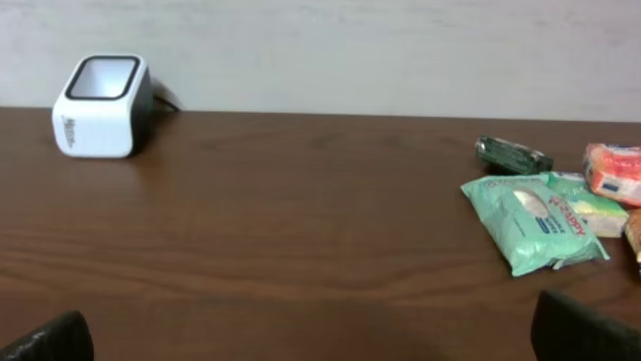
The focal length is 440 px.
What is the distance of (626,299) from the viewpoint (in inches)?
13.19

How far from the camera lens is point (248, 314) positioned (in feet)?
1.009

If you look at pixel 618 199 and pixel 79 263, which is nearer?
pixel 79 263

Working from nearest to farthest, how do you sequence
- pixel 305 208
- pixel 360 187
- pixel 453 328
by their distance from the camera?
1. pixel 453 328
2. pixel 305 208
3. pixel 360 187

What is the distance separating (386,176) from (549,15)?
0.304m

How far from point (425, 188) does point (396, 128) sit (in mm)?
149

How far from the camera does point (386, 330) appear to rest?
0.302 metres

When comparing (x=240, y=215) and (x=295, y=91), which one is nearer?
(x=240, y=215)

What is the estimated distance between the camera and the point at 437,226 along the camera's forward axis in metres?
0.405

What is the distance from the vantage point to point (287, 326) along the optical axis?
30.1 cm

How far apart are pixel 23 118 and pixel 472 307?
0.604 m

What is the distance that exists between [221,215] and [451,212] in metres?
0.219

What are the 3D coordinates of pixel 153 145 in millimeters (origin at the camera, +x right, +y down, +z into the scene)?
(-204, -43, 522)

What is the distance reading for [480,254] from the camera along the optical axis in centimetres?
37.4

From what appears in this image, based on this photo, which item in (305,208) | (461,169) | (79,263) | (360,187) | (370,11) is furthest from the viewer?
(370,11)

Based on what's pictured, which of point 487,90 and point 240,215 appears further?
point 487,90

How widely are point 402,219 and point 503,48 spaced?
1.011 feet

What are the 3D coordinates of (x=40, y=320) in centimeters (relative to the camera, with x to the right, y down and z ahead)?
(-19.6, 9.8, 29.4)

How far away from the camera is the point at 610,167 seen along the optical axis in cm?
39.2

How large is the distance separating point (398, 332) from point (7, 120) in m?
0.586

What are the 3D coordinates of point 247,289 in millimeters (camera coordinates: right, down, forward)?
(-56, 83, 329)

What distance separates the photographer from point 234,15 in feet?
1.807

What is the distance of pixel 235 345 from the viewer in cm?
28.5
